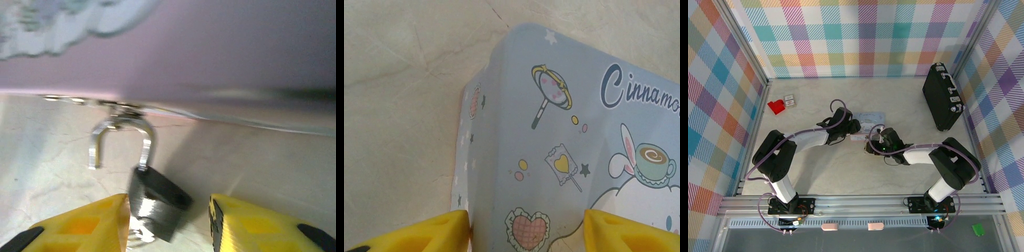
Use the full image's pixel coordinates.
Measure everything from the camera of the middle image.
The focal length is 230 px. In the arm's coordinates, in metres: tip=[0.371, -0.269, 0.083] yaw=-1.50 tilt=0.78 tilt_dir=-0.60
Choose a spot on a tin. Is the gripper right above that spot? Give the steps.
Tin: at (572, 143)
Going straight down, the gripper lands at: (525, 222)
Offset right in the image ≈ 0.013 m
Offset up in the image ≈ 0.032 m
Image right, in the arm's axes = (cos(yaw), sin(yaw)) = (cos(-1.50), sin(-1.50)) = (0.071, -0.997)
Image up, in the arm's axes = (-sin(yaw), cos(yaw)) = (0.997, 0.071)
Move = offset right · image right + offset up · image up = 0.013 · (0.071, -0.997) + 0.032 · (0.997, 0.071) = (0.033, -0.011) m
Target = tip + move = (0.371, -0.269) + (0.033, -0.011) = (0.404, -0.280) m
Distance to move = √(0.033² + (-0.011)²) = 0.035 m
Lined up (within 0.02 m)? 0.035 ≥ 0.02, so no
